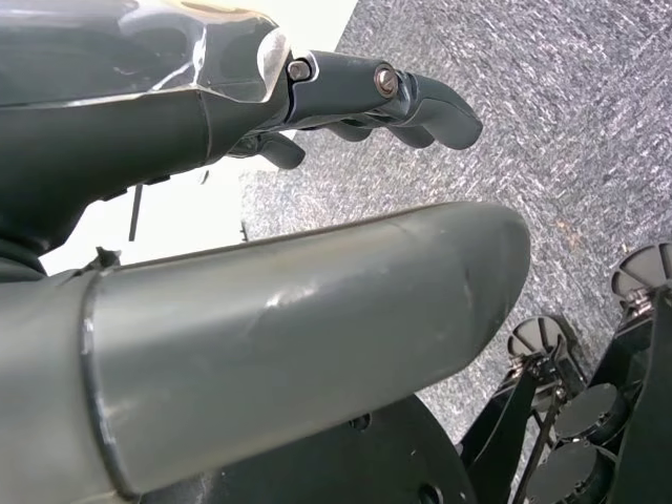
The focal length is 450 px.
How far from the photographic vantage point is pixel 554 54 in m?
0.64

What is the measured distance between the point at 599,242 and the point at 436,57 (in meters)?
0.48

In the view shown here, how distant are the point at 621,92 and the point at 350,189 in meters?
0.69

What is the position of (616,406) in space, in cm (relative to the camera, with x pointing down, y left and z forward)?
(10.7, -19.4, 30.5)

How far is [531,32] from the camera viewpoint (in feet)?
2.21

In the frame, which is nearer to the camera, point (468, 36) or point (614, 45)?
point (614, 45)

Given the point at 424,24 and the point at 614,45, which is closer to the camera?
the point at 614,45

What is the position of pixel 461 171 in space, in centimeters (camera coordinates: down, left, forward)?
(-14.6, -22.8, 81.6)

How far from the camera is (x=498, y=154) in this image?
740 millimetres

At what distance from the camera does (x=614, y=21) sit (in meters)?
0.57

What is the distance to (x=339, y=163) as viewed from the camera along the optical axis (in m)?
1.21

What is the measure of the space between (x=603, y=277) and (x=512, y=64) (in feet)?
1.18

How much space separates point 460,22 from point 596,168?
15.28 inches

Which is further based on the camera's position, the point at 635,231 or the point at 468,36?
the point at 468,36

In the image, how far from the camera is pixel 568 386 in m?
0.58

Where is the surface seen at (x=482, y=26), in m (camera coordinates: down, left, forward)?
(-0.384, -0.250, 0.758)

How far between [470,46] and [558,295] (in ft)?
1.49

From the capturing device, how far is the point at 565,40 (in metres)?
0.63

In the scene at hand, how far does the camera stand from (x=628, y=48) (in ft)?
1.81

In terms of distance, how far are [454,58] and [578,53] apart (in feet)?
0.83

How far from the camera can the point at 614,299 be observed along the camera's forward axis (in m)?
0.57
